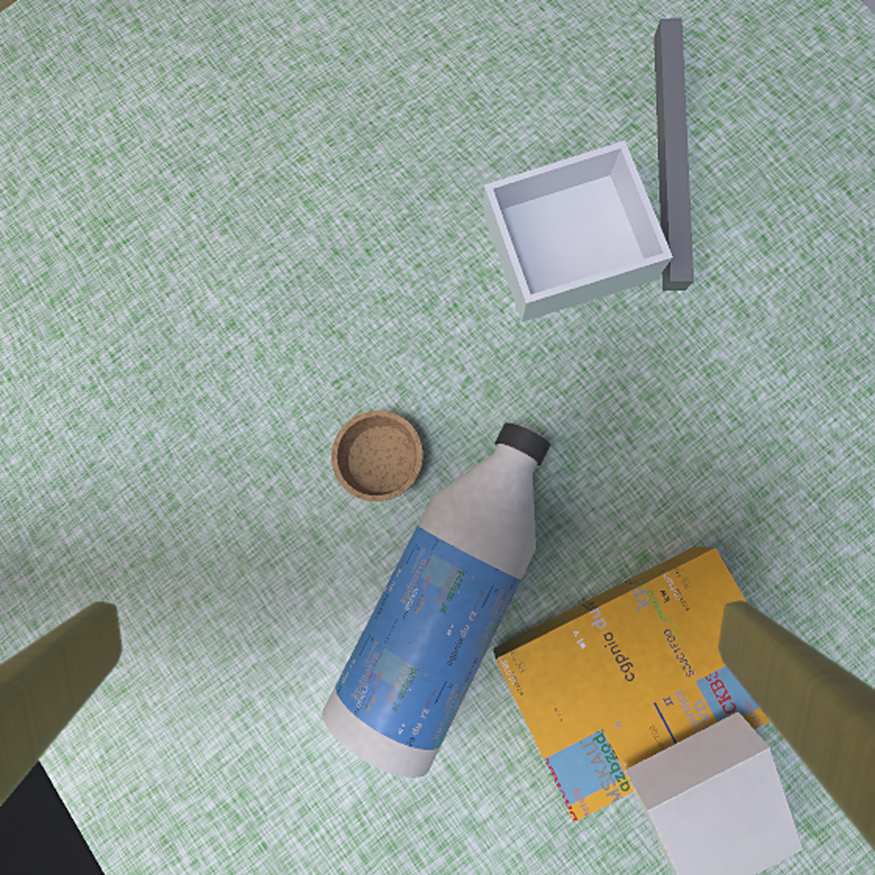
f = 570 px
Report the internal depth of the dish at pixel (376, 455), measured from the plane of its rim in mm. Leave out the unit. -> 19
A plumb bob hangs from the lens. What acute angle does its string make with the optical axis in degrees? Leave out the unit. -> 10
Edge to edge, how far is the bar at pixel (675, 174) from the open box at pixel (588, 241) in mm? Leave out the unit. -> 4
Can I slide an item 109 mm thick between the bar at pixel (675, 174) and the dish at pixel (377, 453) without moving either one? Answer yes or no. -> Yes.
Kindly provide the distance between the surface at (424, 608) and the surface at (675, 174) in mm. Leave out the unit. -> 320
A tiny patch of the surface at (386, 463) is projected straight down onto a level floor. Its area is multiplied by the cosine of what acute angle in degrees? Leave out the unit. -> 0
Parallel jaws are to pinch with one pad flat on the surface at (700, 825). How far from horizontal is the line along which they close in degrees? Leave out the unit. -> 61
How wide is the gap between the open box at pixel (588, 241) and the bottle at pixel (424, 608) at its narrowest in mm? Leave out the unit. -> 76
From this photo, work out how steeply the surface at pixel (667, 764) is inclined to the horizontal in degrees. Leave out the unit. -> 61
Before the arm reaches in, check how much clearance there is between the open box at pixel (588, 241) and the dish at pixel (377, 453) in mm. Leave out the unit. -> 102
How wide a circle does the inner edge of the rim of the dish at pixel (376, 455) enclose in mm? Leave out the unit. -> 49
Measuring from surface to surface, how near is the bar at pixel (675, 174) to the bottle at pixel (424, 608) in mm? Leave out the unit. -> 137
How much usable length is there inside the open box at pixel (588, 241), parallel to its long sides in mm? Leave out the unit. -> 85
